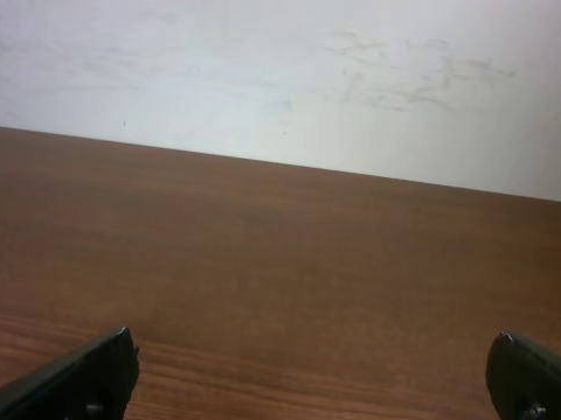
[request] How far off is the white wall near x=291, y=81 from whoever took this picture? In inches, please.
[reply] 22.2 in.
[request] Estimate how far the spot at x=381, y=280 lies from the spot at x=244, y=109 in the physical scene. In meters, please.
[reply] 0.350 m.
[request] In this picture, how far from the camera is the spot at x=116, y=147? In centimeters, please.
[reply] 64.0 cm.
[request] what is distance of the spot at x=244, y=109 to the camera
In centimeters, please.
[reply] 59.6 cm.
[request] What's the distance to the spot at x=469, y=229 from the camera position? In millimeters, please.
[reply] 484 mm.
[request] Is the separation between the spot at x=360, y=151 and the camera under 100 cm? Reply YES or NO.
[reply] YES.
